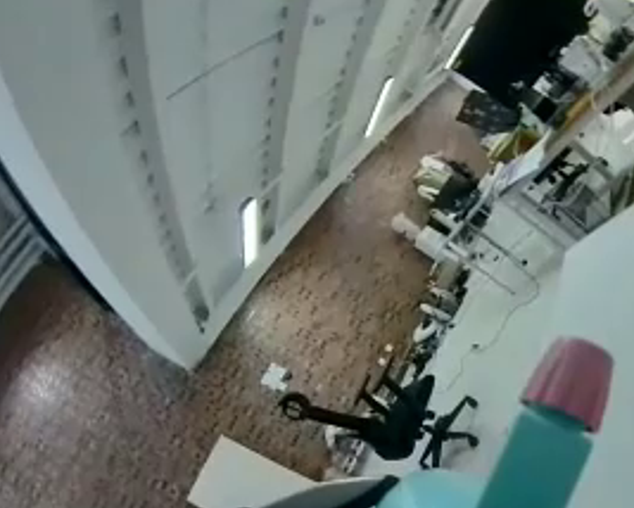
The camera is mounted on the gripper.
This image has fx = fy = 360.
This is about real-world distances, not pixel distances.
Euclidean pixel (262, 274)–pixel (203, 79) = 2.75 m
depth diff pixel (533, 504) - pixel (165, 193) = -2.91 m
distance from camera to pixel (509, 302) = 2.59 m
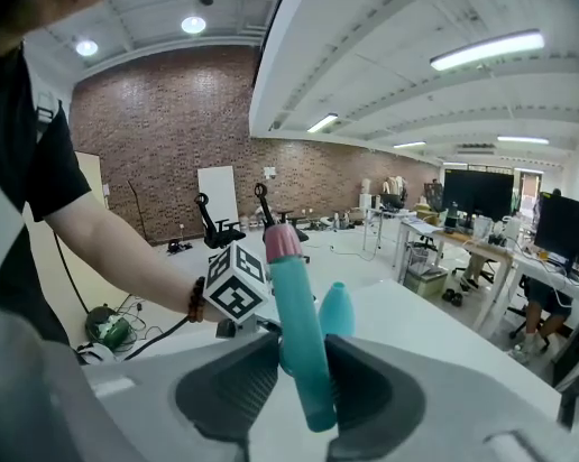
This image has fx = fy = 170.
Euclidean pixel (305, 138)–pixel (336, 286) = 4.83 m
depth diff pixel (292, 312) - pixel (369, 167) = -5.05 m
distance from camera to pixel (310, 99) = 2.89 m
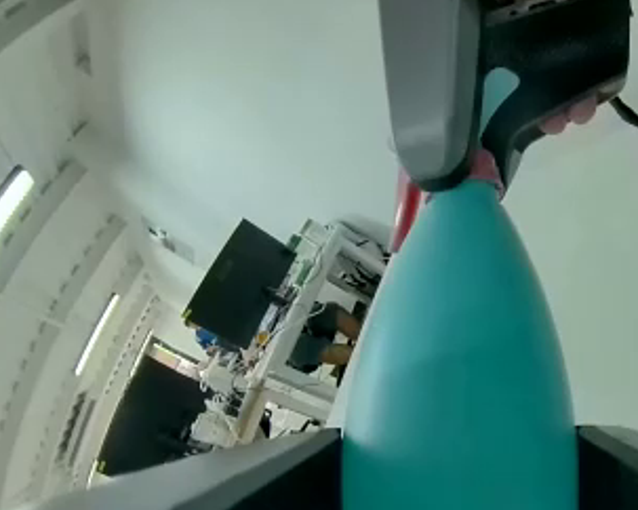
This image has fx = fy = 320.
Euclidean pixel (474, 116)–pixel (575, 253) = 0.26 m
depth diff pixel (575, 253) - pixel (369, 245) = -1.72 m
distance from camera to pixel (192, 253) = 3.53 m
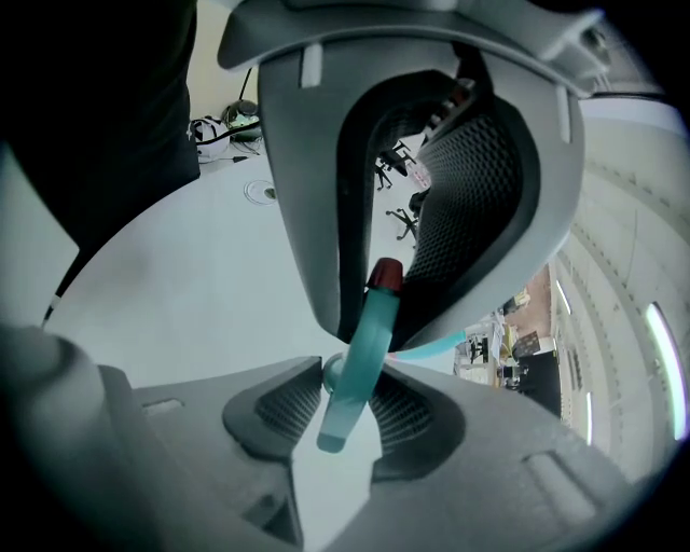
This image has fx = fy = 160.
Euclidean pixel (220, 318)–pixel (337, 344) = 0.17 m
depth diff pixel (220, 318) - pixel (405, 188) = -2.65 m
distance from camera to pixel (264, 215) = 0.24 m
